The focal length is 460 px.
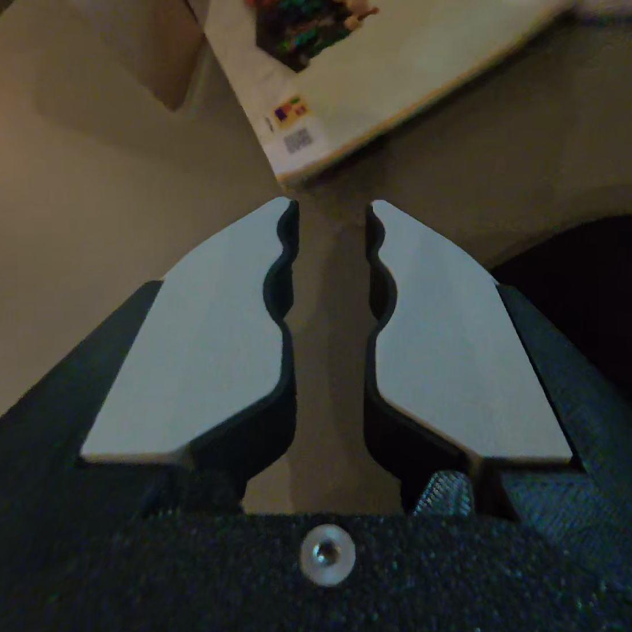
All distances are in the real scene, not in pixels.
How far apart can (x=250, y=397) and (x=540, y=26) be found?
197 millimetres

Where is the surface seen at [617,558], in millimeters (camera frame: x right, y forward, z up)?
(35, 57, -27)

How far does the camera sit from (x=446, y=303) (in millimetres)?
89

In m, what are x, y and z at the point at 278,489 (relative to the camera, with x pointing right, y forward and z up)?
(-0.013, 0.187, -0.062)

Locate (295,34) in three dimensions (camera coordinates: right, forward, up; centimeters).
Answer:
(-1.1, 21.9, 14.7)

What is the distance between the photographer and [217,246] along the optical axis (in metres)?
0.104

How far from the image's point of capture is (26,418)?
0.072 metres

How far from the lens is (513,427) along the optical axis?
0.228 ft

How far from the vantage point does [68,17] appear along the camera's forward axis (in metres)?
0.293

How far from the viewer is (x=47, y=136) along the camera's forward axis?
0.271m

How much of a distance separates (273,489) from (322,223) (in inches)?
4.24

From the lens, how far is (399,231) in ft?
0.357

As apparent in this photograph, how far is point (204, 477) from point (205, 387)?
0.049 feet

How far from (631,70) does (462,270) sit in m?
0.154

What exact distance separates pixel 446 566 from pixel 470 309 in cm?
4.7

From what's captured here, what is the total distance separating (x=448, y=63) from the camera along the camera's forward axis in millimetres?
182

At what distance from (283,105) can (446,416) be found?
0.606 ft

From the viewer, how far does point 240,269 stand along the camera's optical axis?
98 millimetres
